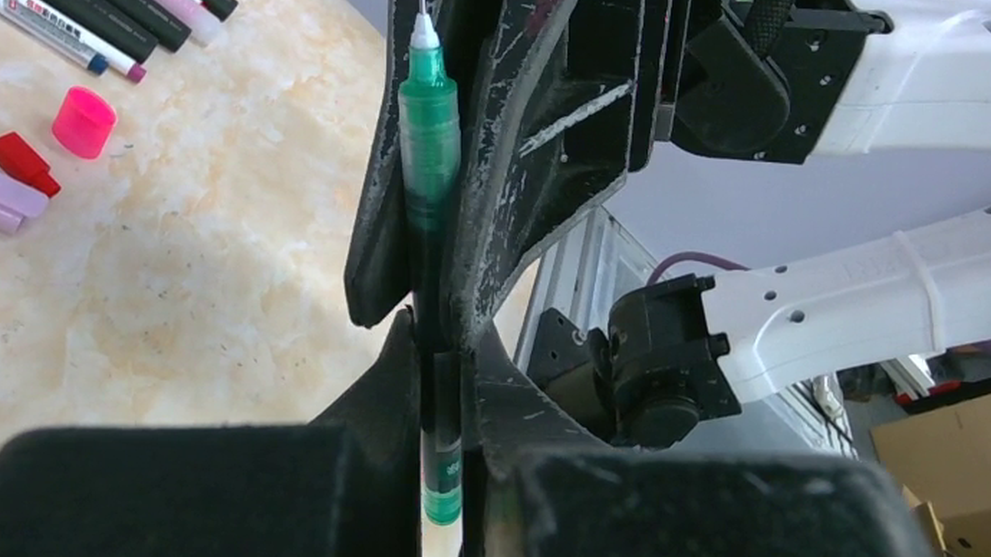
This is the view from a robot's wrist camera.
What direction, left or right, puts the gripper in line with the pink cap at (85,121)?
Answer: The answer is left.
